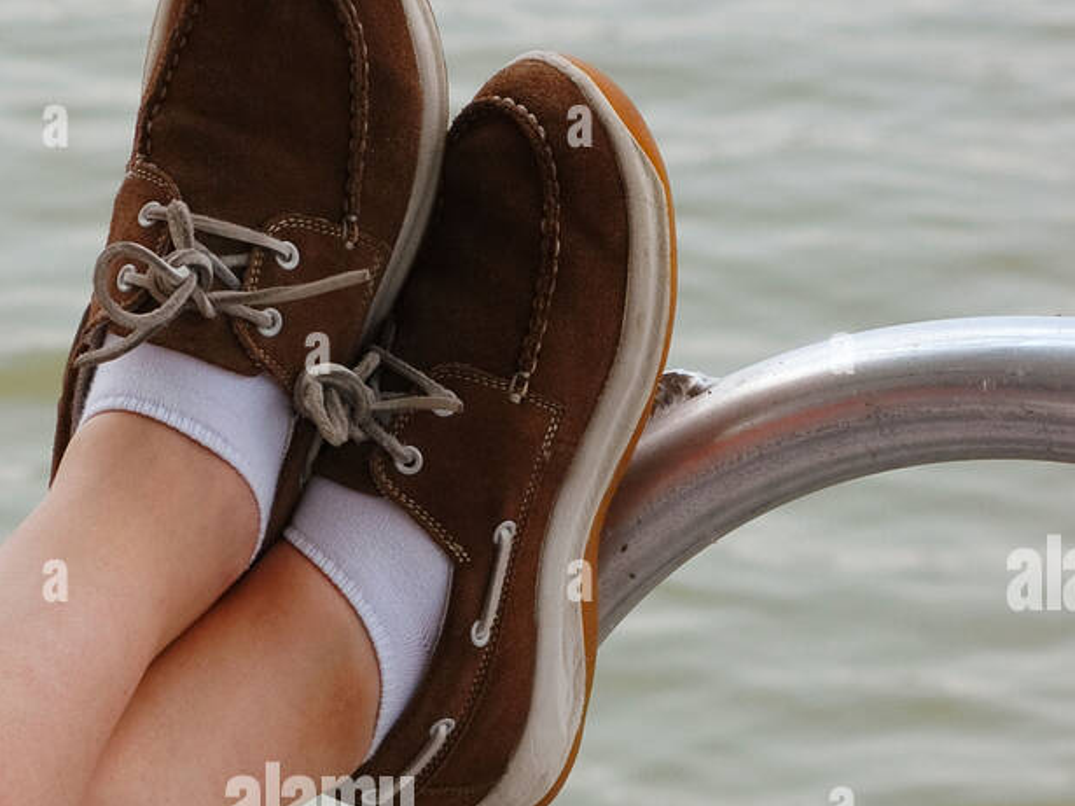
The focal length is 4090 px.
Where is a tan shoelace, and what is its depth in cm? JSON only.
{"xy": [193, 280], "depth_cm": 128.5}
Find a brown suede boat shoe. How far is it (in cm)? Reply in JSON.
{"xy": [513, 425], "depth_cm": 129.6}
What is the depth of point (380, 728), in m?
1.29
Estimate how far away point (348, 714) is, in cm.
127.8
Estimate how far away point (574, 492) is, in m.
1.27
